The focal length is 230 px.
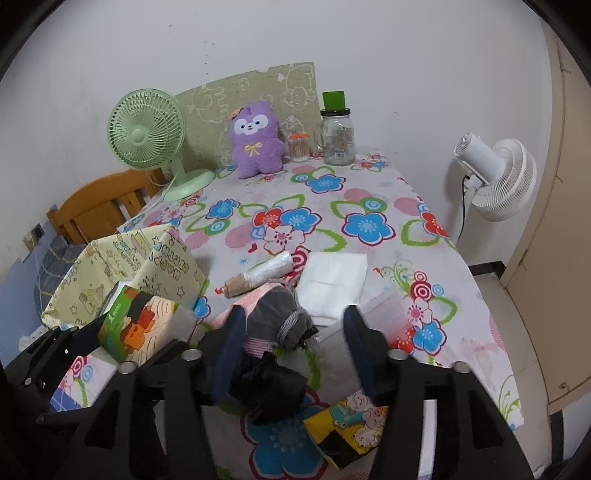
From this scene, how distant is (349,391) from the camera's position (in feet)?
0.56

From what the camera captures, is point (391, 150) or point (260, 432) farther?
point (391, 150)

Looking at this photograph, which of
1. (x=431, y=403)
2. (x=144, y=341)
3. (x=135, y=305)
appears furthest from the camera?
(x=431, y=403)

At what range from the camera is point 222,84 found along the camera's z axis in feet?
1.68

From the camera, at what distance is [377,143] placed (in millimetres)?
624

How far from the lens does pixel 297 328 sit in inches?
7.54

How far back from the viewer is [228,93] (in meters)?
0.54

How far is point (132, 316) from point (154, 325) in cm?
2.6

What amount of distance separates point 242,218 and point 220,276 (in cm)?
14.7

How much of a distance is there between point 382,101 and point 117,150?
0.76 metres

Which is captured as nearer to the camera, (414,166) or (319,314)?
(319,314)

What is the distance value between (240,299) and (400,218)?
0.28 m

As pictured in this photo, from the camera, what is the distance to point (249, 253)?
1.098 feet

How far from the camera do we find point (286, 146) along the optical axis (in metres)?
0.60

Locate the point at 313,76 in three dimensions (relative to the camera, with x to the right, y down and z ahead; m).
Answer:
(0.056, -0.501, 0.500)

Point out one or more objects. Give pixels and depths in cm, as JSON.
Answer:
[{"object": "green fan", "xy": [148, 129], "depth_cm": 39.0}]

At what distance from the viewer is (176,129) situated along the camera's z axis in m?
0.43

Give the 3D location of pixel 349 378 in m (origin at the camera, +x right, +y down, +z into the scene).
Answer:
(0.051, 0.114, 0.180)
